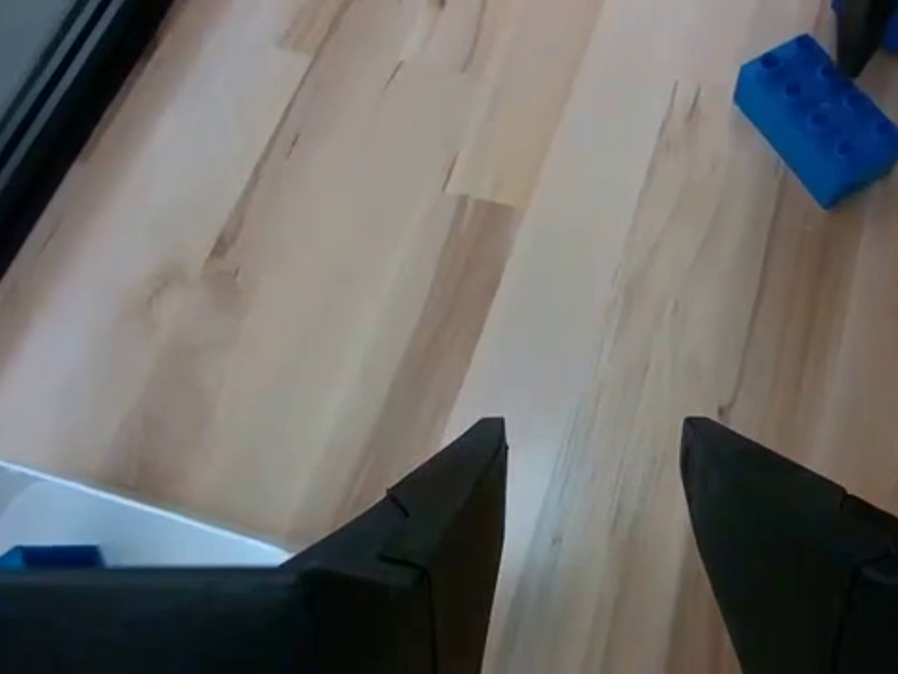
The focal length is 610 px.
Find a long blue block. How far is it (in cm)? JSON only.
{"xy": [840, 143], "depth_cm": 22.2}
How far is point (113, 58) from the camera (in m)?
0.304
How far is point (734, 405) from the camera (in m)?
0.221
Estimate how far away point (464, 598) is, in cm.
7.3
